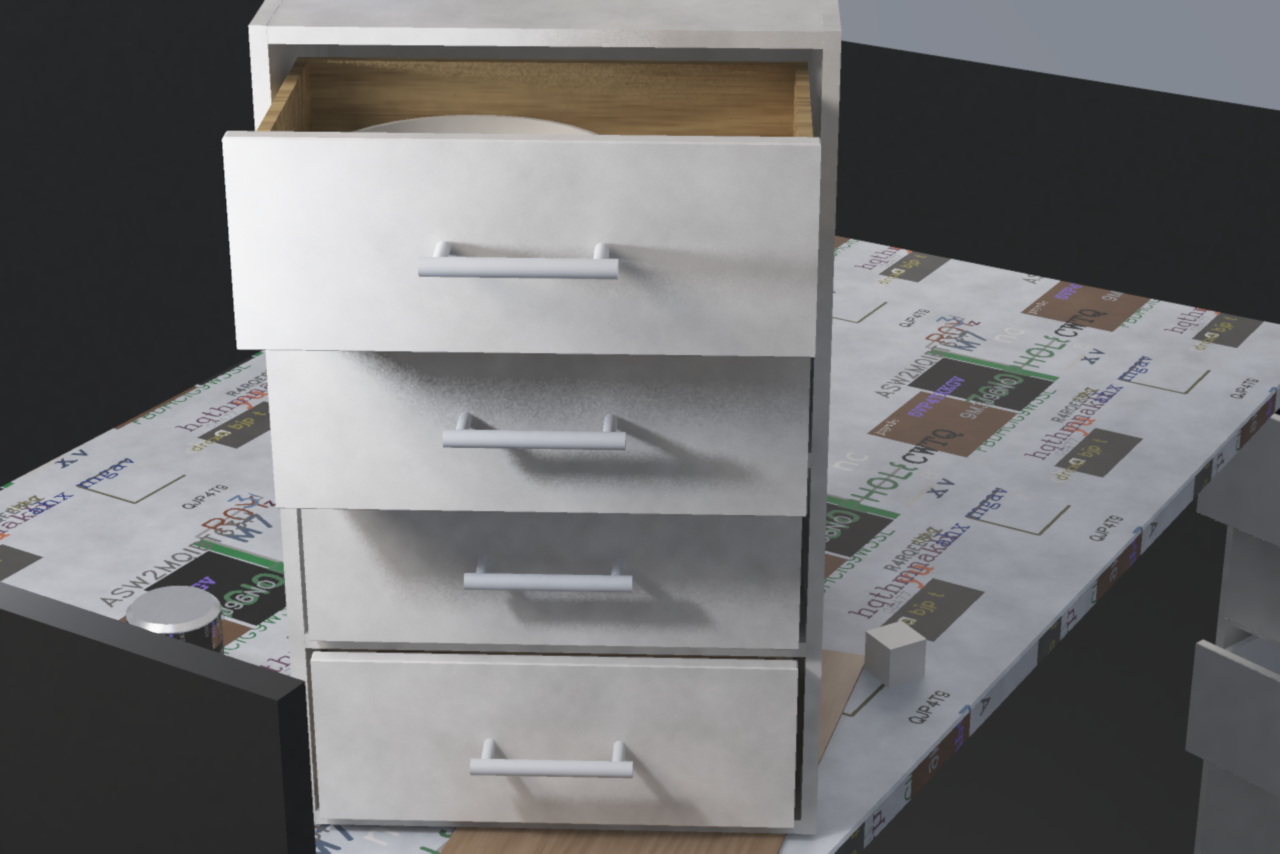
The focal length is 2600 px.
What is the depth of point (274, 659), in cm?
200.4
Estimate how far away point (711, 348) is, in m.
1.442
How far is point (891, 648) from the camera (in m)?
1.951
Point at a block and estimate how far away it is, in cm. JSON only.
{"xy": [895, 654], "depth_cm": 195.4}
